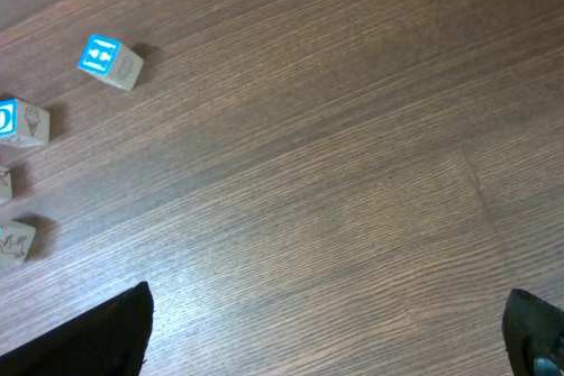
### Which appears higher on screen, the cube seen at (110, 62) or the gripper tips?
the cube seen at (110, 62)

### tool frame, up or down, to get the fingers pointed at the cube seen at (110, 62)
up

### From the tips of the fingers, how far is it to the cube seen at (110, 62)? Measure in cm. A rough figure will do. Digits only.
28

